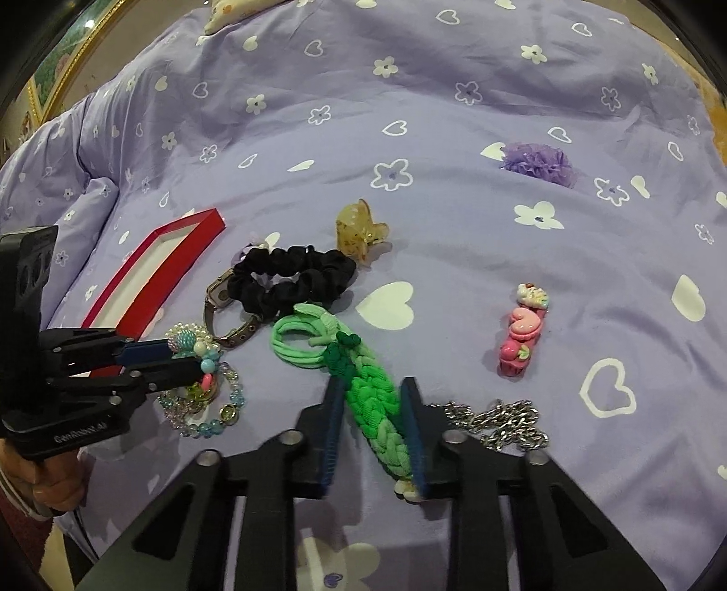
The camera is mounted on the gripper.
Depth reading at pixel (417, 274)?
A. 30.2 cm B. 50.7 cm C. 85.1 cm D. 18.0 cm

D

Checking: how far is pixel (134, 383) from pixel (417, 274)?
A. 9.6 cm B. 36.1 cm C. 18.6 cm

C

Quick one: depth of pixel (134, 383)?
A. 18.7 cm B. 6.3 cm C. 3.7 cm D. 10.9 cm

D

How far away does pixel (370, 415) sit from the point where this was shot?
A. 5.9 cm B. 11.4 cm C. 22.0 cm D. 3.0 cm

B

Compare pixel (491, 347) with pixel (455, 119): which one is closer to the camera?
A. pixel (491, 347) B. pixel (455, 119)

A

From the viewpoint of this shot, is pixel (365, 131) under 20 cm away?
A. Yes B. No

B

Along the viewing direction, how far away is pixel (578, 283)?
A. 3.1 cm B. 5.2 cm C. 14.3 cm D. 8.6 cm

C

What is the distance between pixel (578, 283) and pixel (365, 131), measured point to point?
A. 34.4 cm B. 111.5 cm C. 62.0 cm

A

